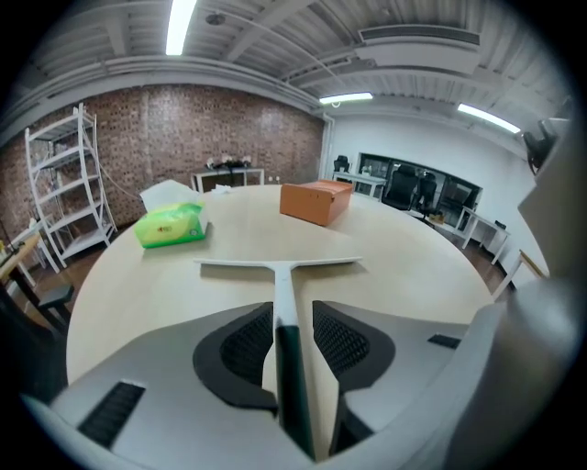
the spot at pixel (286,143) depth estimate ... 3.4m
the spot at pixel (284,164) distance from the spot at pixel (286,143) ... 0.6m
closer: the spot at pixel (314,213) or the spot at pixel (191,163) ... the spot at pixel (314,213)
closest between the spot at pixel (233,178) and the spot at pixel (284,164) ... the spot at pixel (233,178)
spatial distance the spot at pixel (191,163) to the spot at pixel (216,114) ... 1.1m
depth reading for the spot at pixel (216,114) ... 2.0m
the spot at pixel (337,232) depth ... 0.3m
